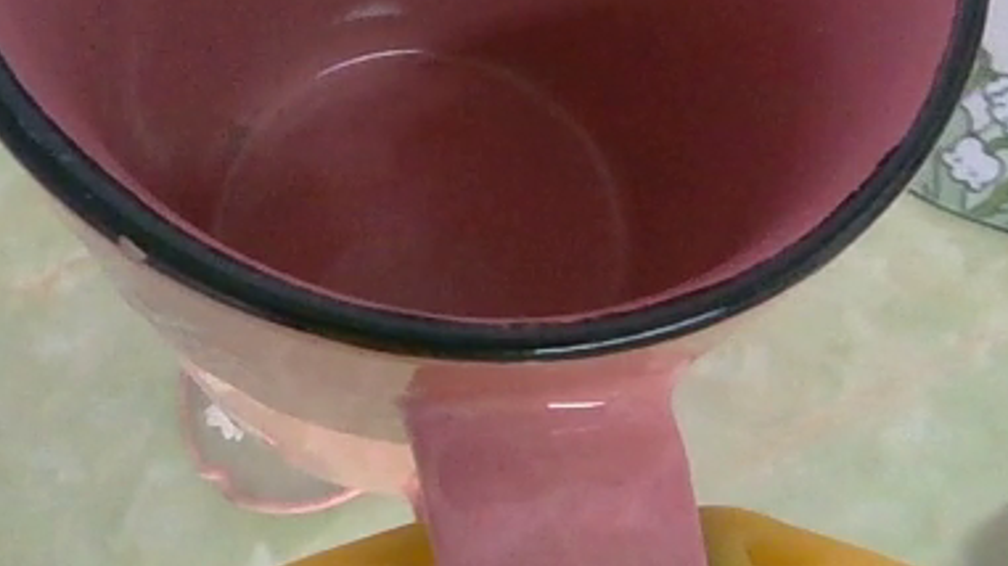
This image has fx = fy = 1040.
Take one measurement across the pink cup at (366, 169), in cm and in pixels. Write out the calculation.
Actual size ≈ 5.9 cm
Edges: (27, 169), (914, 169)
Apparent size = 914 - 27 = 887 px
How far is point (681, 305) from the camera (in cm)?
6.9
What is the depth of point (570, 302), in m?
0.139
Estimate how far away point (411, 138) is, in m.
0.150
